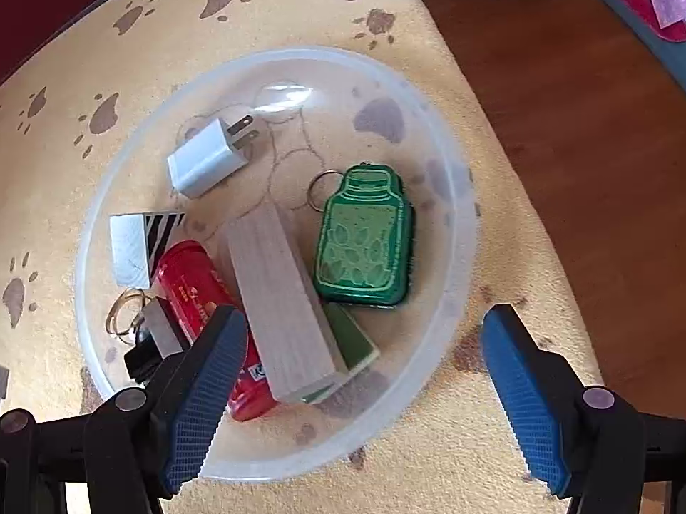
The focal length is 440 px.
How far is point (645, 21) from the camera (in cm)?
89.2
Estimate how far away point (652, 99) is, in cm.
91.7
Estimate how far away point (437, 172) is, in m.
0.22
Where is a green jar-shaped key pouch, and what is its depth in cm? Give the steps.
Pixel: (362, 265)
Edges: (358, 303), (371, 164)
Size in pixels = sqrt((371 - 358)^2 + (303 - 164)^2) = 140 px
Actual size ≈ 6.5 cm
Depth = focal length * actual size / size in pixels = 440 * 6.5 / 140 = 20.4 cm
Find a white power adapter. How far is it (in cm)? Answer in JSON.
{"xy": [212, 155], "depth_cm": 23.7}
